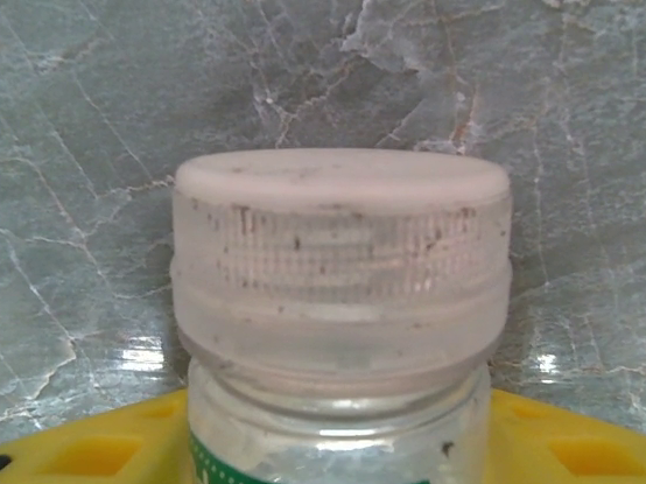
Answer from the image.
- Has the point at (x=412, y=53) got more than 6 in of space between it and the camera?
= no
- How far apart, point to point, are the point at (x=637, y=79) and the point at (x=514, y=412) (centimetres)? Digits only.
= 5.9
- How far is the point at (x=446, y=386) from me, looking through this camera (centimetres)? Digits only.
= 6.2
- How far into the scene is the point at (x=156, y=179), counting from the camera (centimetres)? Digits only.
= 8.2
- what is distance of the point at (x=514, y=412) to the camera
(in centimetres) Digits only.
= 7.8
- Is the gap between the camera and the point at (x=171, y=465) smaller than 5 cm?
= no
